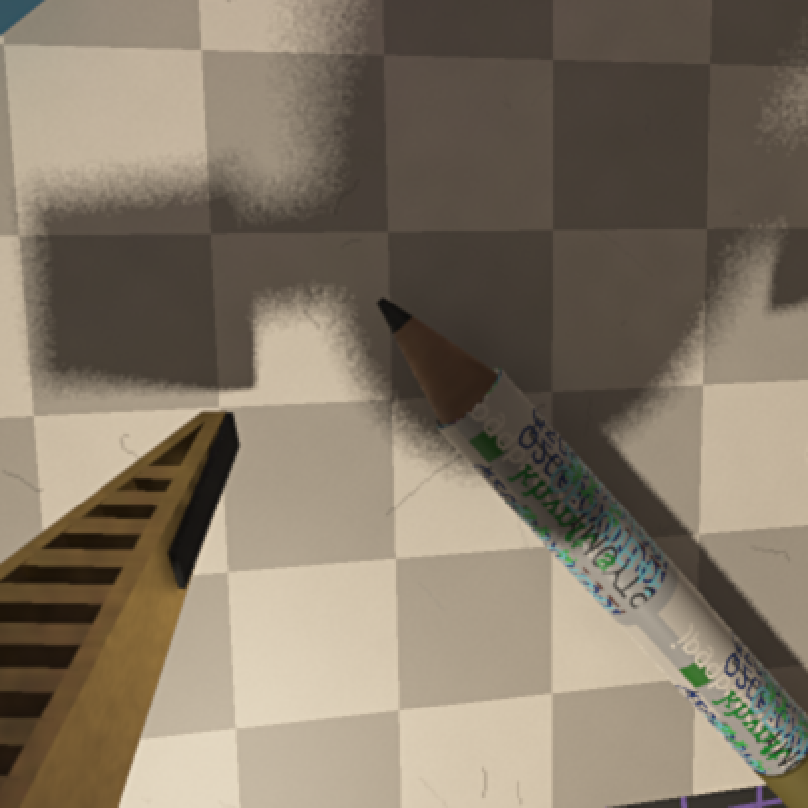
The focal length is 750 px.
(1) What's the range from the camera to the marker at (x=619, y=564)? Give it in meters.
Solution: The scene depth at the marker at (x=619, y=564) is 0.126 m.
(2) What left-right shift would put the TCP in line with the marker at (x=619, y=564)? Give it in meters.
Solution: Centering the tool tip on the marker at (x=619, y=564) calls for a sideways translation of 0.017 m right.
